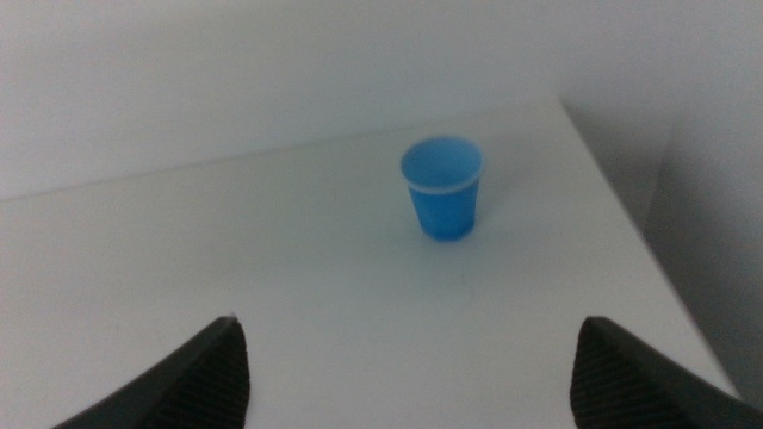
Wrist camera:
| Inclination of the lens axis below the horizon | 44° |
